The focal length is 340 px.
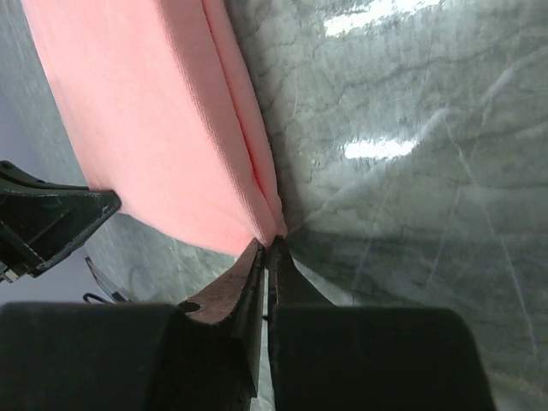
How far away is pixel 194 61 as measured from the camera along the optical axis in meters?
0.118

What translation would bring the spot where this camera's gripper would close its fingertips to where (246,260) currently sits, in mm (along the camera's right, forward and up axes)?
(-6, -37, 0)

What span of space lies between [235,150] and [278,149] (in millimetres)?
16

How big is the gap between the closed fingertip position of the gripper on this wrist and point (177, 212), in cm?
8.1

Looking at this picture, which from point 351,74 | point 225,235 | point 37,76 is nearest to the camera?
point 351,74

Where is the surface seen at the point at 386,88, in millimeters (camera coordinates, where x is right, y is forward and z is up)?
(27, 87, 30)

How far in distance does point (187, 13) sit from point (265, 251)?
0.293ft

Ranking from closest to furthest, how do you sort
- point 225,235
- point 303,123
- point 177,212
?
point 303,123
point 225,235
point 177,212

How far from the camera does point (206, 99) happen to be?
0.398 feet

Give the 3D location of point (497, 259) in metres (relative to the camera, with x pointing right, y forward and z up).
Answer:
(0.055, 0.084, -0.014)

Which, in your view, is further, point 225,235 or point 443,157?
point 225,235

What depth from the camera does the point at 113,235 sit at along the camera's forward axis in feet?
1.388

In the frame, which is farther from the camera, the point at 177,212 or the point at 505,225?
the point at 177,212

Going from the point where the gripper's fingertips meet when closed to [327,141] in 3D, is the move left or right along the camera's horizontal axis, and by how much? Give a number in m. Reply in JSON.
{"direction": "right", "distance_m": 0.020}

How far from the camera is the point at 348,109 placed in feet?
0.319

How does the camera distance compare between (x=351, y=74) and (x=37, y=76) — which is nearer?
(x=351, y=74)

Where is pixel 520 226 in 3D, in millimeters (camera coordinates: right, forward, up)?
(56, 77, -5)

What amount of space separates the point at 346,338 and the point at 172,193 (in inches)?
7.04

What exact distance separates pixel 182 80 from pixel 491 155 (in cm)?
10.2

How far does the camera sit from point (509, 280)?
0.277 feet

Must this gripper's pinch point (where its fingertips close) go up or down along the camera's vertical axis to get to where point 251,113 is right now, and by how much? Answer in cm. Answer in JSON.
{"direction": "up", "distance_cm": 5.1}

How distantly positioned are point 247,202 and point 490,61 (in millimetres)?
88

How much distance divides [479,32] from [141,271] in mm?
398

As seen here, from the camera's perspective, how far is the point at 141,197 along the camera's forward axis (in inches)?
9.44

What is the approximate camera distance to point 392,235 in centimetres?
10.5

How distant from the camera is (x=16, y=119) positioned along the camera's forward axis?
2.030 feet

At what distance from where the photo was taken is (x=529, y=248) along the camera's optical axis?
78 mm
